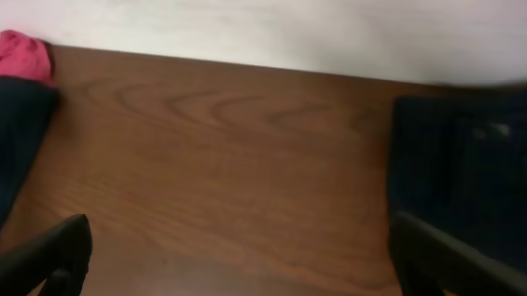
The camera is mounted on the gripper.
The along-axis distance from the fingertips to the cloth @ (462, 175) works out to two hundred forty-seven millimetres.
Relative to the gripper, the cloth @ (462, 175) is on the right.
